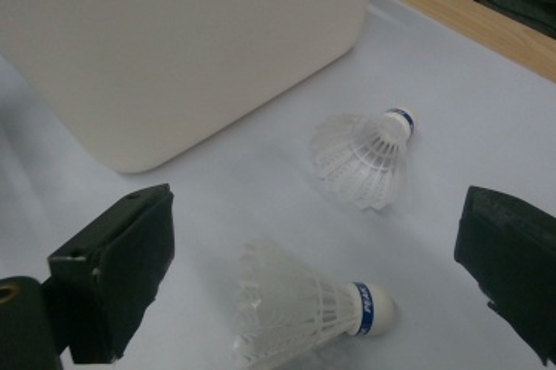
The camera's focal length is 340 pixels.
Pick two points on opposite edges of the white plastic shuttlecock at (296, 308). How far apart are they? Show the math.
Physical span ≈ 8.2 cm
Edges: (237, 303), (391, 318)
Span in the image = √((391 − 237)² + (318 − 303)²) = 155 px
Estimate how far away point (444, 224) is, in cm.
21.4
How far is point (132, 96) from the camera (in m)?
0.17
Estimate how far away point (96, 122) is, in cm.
17.9
